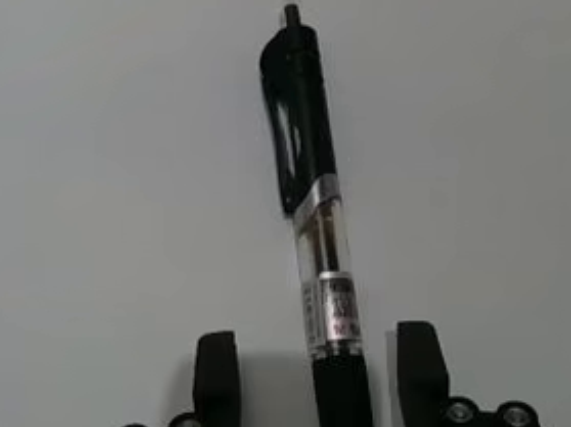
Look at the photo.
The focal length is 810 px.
I want to know how far the black pen at pixel (314, 211) is from the camera. In centimetres, please. Number only. 19.5
Looking at this photo, what's the depth of the surface at (533, 60)? In centimetres, please. Number only. 22.2
Are the camera and the surface at (285, 105) separated by more than 10cm? True or false? true
Camera distance of the surface at (303, 92)? In centimetres, please. Number only. 19.9
